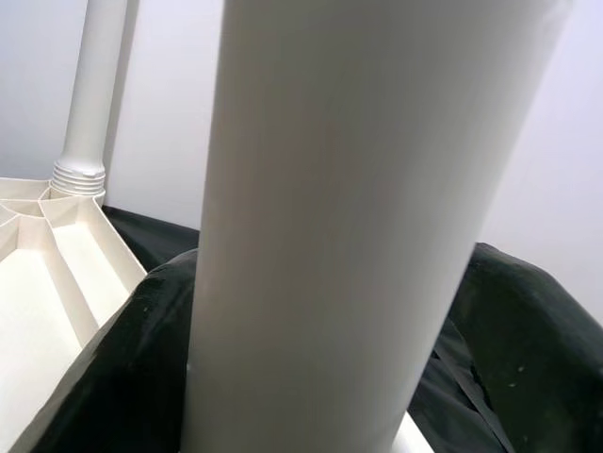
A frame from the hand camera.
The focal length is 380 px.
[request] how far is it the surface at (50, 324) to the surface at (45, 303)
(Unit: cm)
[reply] About 2.7cm.
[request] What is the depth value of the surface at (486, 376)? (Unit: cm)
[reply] About 7.1cm.
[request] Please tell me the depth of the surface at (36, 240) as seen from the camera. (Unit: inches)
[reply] About 13.8in.
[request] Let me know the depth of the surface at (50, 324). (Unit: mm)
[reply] About 288mm.
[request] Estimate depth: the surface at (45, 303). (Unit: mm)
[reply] About 307mm.
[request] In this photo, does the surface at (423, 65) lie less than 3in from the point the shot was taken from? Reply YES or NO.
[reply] YES.
